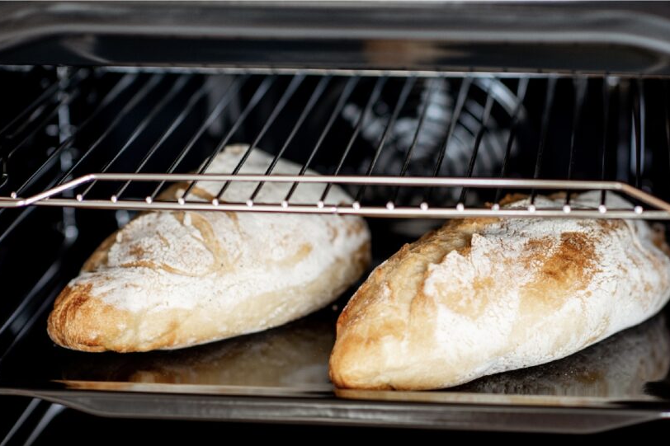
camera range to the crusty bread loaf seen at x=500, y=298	0.80 m
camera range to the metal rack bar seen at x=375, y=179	0.75 m
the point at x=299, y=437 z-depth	0.95 m
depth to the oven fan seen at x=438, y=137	1.03 m
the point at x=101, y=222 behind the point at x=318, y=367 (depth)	0.21 m
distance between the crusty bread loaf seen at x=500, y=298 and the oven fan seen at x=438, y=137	0.26 m
